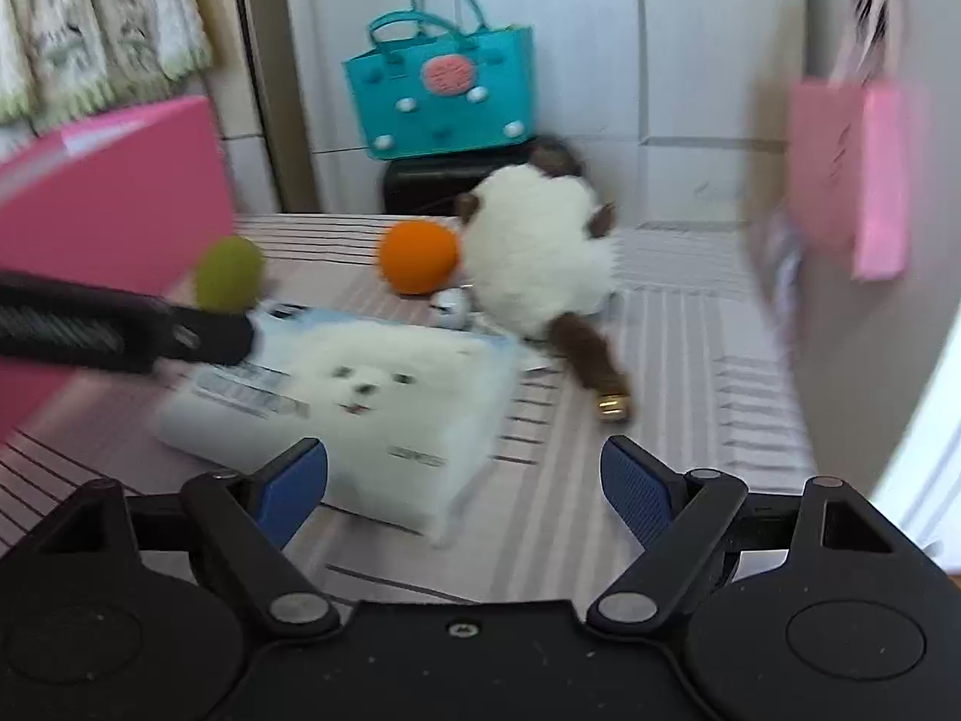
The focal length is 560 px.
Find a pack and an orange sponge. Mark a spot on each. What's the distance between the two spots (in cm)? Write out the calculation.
Pack: at (356, 394), depth ~ 19.7 cm
Orange sponge: at (417, 256), depth ~ 27.2 cm
Gap across the image ~ 6.0 cm
Depth gap = 27.2 - 19.7 = 7.5 cm
Total distance = sqrt(gap across the image**2 + depth gap**2) = sqrt(6.0**2 + 7.5**2) = 9.6 cm
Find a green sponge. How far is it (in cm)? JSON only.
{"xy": [228, 275], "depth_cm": 27.8}
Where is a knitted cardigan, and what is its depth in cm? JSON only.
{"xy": [81, 21], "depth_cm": 75.3}
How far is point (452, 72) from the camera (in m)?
0.808
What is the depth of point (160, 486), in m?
0.186
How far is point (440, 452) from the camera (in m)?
0.173
